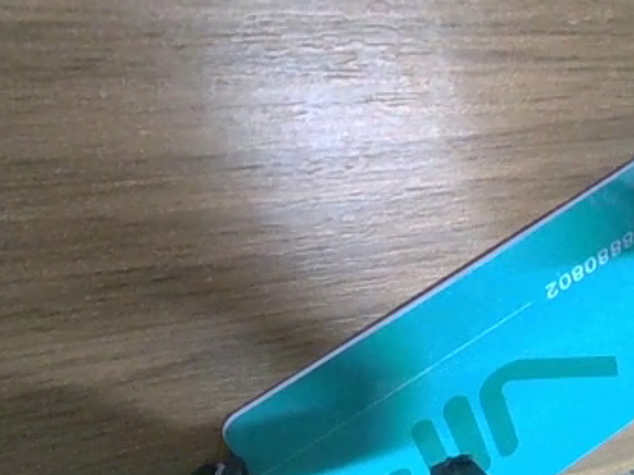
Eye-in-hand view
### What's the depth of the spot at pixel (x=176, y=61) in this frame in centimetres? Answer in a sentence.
The z-distance from the camera to the spot at pixel (x=176, y=61) is 6.8 centimeters.

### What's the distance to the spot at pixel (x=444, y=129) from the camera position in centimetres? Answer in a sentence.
In this image, the depth of the spot at pixel (x=444, y=129) is roughly 8.3 centimeters.

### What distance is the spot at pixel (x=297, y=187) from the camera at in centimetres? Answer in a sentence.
The spot at pixel (x=297, y=187) lies at roughly 7.9 centimeters from the camera.

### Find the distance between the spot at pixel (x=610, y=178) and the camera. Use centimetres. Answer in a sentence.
The z-distance from the camera to the spot at pixel (x=610, y=178) is 9.8 centimeters.

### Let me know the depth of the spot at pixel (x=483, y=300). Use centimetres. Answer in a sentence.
By my estimate, the spot at pixel (x=483, y=300) is 9.9 centimeters from the camera.

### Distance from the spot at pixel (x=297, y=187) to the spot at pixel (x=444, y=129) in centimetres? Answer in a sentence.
From the spot at pixel (x=444, y=129) to the spot at pixel (x=297, y=187) it is 1.8 centimeters.

